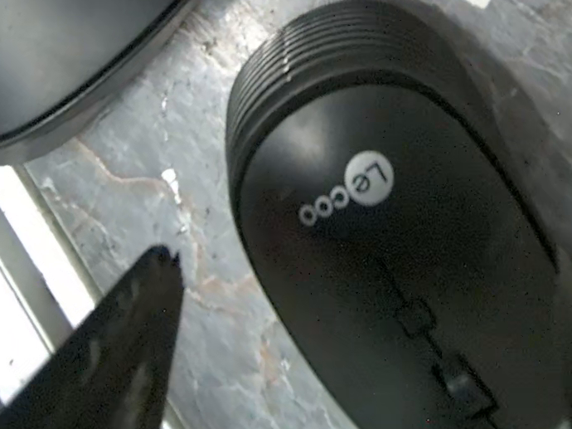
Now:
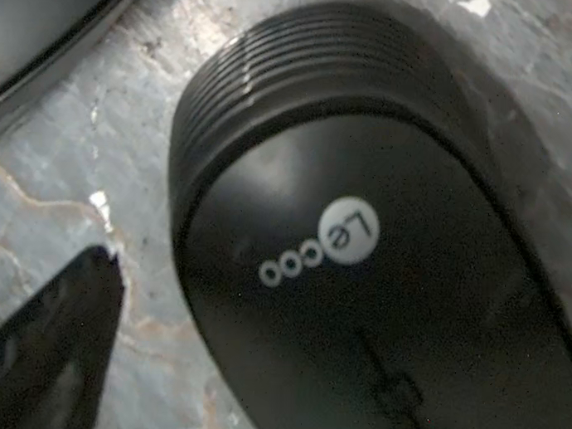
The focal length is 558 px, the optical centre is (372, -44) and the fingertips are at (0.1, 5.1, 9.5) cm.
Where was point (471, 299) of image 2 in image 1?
[474, 238]
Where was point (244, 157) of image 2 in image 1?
[284, 121]
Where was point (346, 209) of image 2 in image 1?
[366, 160]
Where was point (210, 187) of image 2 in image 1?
[257, 148]
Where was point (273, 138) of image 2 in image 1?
[307, 106]
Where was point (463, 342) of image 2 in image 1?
[469, 273]
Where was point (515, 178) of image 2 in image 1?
[518, 147]
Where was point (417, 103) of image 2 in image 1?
[423, 75]
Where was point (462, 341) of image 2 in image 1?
[467, 273]
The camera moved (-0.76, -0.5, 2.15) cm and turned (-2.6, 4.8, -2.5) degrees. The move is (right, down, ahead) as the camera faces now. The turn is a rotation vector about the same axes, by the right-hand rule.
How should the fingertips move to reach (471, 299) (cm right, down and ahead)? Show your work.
Match in image 1: (474, 238)
Lens distortion: small
Without the rotation = (474, 238) rotated by (2.6, -4.8, 2.5) degrees = (413, 207)
Disparity in y = 207 - 299 = -92 px
Pixels from centre = 207 - (-44) = 251 px
Depth = (focal length · move down - pixels from centre · move ahead) / disparity = (558 · (-0.5) - 251 · 2.15) / (-92) = (-279 - 539.65) / (-92) = -818.65 / (-92) = 8.9 cm
Right of the camera ≈ 1.6 cm
Down from the camera ≈ 5.1 cm
From the fingertips = (right, down, depth) - fingertips = (1.6, 5.1, 8.9) - (0.1, 5.1, 9.5) = (1.5, 0.0, -0.6) cm
Between the fingers? yes
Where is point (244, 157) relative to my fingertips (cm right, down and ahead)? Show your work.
Match in image 1: (284, 121)
Lens distortion: small
Without the rotation = (284, 121) rotated by (2.6, -4.8, 2.5) degrees = (230, 91)
Disparity in y = 91 - 157 = -66 px
Pixels from centre = 91 - (-44) = 135 px
Depth = (focal length · move down - pixels from centre · move ahead) / disparity = (558 · (-0.5) - 135 · 2.15) / (-66) = (-279 - 290.25) / (-66) = -569.25 / (-66) = 8.6 cm
Right of the camera ≈ -2.0 cm
Down from the camera ≈ 2.9 cm
From the fingertips = (right, down, depth) - fingertips = (-2.0, 2.9, 8.6) - (0.1, 5.1, 9.5) = (-2.1, -2.2, -0.9) cm
Between the fingers? no
